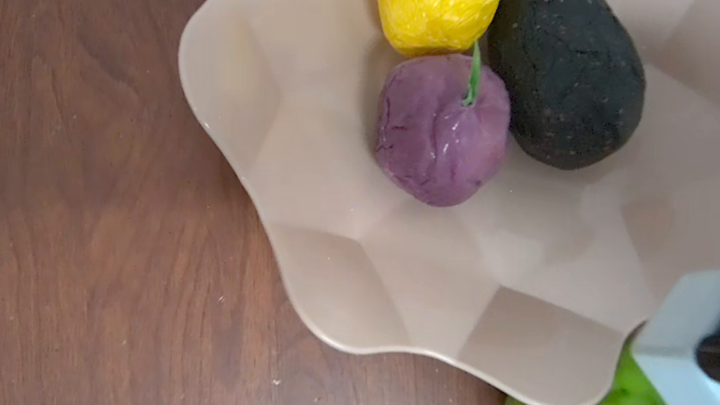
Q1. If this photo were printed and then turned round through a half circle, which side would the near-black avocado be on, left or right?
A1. left

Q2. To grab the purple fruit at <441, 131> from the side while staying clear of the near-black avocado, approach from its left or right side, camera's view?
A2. left

